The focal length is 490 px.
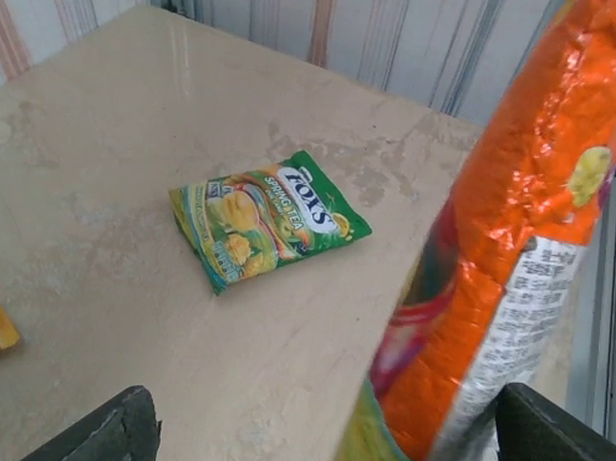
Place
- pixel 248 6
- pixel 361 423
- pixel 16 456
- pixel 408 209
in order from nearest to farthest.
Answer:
1. pixel 361 423
2. pixel 16 456
3. pixel 408 209
4. pixel 248 6

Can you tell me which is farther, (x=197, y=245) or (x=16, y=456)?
(x=197, y=245)

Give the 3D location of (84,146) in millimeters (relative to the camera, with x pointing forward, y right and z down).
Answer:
(546, -250, -94)

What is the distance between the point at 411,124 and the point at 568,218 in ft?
1.917

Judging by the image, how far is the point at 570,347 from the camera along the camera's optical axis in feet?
1.470

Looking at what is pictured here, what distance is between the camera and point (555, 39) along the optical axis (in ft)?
0.238

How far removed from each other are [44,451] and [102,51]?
699 mm

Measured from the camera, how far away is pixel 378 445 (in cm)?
9.2

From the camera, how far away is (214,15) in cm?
79.9

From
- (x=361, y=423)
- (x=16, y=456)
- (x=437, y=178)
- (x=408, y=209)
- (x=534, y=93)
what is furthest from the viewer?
(x=437, y=178)

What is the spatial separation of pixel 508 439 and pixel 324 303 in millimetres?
365

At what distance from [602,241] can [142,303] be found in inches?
19.78

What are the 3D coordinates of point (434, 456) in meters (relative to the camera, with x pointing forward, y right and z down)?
(0.087, 0.023, 0.041)

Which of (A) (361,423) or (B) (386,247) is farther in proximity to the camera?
(B) (386,247)

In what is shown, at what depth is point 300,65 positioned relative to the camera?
69.8 centimetres

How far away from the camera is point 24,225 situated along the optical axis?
1.535 feet

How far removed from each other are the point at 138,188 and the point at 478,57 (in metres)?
0.479

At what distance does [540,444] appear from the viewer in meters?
0.075

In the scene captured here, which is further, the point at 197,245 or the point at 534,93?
the point at 197,245

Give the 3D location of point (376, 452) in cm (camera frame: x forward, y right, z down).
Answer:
(9.3, 1.3, 4.3)

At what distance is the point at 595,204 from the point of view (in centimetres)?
8.1

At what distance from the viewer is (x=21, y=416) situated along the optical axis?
35.7 centimetres

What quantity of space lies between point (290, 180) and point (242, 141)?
107mm
